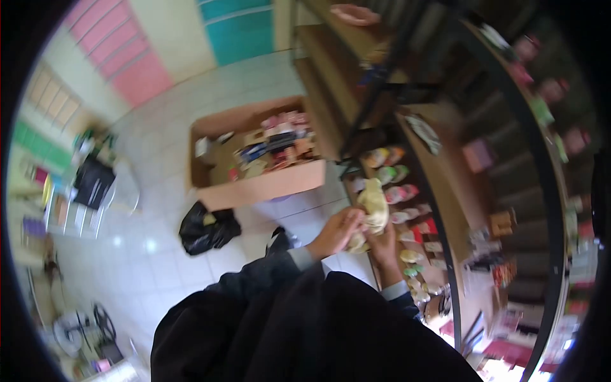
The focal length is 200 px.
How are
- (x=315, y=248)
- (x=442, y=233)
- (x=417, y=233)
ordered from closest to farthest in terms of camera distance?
(x=315, y=248) → (x=442, y=233) → (x=417, y=233)

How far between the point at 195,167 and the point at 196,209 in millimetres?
580

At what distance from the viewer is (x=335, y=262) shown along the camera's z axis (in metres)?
1.279

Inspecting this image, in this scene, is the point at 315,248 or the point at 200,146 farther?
the point at 200,146

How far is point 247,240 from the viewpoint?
127.4cm

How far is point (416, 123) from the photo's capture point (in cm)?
56.2

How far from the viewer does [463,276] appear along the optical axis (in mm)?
467

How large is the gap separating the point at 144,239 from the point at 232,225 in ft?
2.656

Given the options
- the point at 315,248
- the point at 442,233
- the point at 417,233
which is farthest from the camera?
the point at 417,233

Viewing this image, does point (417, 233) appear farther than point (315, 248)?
Yes

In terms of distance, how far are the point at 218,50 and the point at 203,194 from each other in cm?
158.3

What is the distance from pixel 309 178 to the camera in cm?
83.4

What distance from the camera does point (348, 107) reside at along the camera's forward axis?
102.9cm

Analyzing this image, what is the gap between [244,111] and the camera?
0.783 m

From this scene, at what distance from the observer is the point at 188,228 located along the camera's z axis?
3.886 ft

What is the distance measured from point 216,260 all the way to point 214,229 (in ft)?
0.712

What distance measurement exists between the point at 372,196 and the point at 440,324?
98.2cm

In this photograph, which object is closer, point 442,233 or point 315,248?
point 315,248

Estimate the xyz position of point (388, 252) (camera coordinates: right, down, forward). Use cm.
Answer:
(16.8, 11.3, 37.0)

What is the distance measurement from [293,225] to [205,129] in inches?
32.69

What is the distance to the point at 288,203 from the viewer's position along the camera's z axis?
130.6cm

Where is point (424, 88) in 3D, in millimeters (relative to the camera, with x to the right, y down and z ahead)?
(458, -424, 571)

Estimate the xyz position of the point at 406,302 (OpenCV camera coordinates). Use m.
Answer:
(0.212, 0.221, 0.332)
